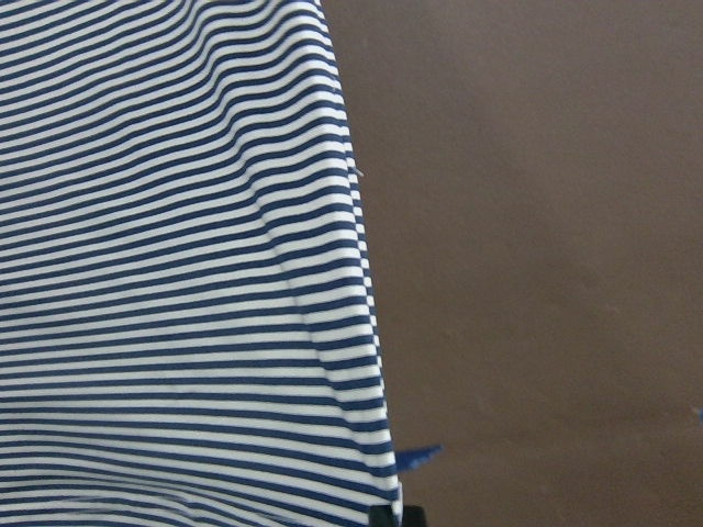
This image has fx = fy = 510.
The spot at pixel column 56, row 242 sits 0.219 meters from the camera.
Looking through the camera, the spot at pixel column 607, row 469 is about 0.231 meters away.
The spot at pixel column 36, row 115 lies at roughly 0.226 meters from the camera.
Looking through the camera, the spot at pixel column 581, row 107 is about 0.225 meters away.
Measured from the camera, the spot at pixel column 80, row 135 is 0.221 meters away.
